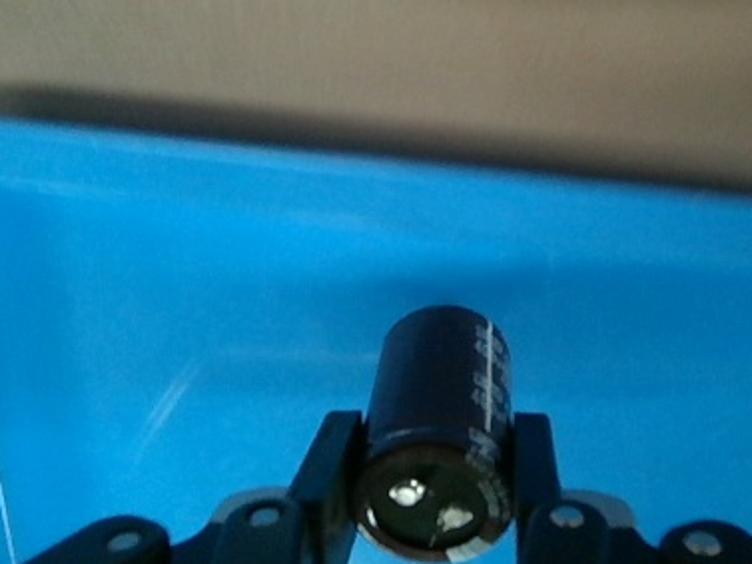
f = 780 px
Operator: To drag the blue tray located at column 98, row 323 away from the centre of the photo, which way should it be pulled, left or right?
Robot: Left
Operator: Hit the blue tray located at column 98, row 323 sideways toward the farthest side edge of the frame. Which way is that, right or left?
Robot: Right
